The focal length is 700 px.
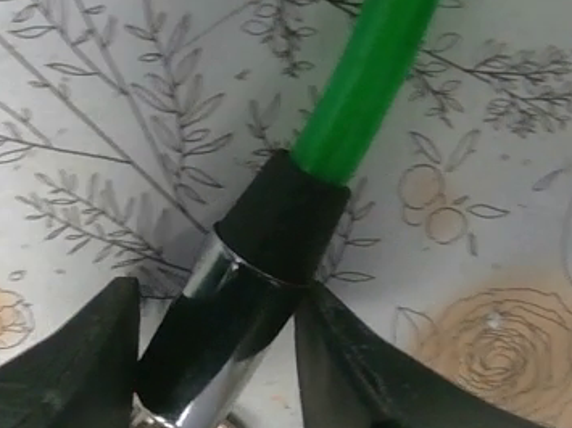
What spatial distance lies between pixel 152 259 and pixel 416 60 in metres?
0.067

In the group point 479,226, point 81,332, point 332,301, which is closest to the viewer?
point 81,332

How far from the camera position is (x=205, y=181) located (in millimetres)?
142

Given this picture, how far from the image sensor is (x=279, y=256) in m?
0.130

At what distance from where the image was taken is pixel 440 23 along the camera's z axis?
134 mm

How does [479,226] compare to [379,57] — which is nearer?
[379,57]

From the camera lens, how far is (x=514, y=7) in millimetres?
134

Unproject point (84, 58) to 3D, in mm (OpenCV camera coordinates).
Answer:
(-39, -30, 131)

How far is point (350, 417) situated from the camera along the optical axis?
8.4cm

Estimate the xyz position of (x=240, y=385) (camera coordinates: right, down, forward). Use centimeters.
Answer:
(-0.9, 3.4, 13.9)

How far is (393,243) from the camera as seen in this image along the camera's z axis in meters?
0.150

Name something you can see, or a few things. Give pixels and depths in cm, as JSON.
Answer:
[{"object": "lock barrel", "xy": [236, 285], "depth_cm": 13.1}]

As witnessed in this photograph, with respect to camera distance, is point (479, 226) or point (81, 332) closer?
point (81, 332)

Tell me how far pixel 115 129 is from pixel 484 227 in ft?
0.259

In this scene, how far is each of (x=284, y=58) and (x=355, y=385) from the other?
0.069m

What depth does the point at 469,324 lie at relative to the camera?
159mm

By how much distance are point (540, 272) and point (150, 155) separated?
0.087 m

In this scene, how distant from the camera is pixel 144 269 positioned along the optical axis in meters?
0.149
